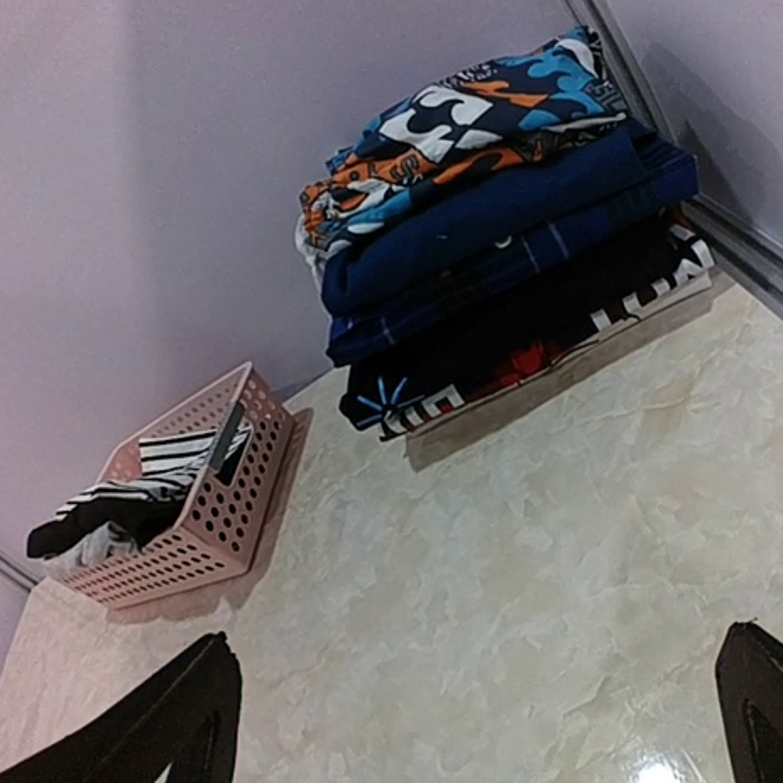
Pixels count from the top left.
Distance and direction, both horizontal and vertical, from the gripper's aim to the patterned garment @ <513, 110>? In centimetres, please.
2.5 right; 9.7 up
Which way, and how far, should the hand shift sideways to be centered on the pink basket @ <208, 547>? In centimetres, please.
21.3 left
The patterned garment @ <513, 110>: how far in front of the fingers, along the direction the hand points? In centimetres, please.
30.6
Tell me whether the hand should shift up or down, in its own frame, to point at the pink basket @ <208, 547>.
down
